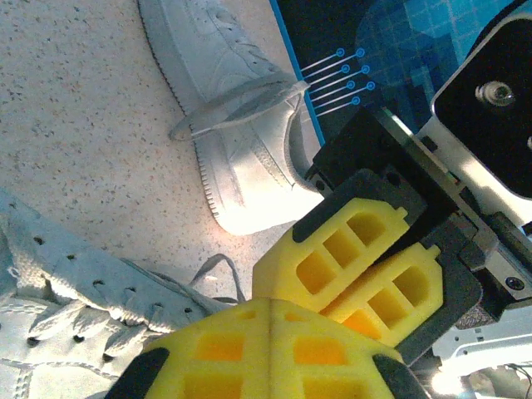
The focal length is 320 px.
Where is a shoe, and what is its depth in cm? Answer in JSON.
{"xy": [241, 104], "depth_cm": 28.4}
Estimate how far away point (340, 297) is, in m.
0.102
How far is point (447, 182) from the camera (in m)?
0.119
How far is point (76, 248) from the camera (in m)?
0.128
